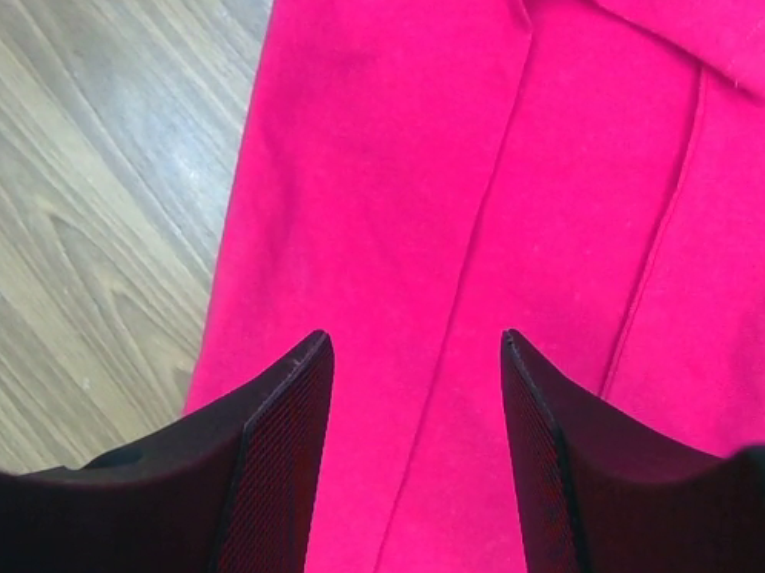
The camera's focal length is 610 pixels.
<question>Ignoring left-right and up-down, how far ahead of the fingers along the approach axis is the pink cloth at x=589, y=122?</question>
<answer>12.4 centimetres</answer>
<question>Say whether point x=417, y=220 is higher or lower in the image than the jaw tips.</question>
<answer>higher</answer>
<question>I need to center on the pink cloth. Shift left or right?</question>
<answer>right</answer>
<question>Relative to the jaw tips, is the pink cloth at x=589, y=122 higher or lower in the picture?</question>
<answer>higher</answer>
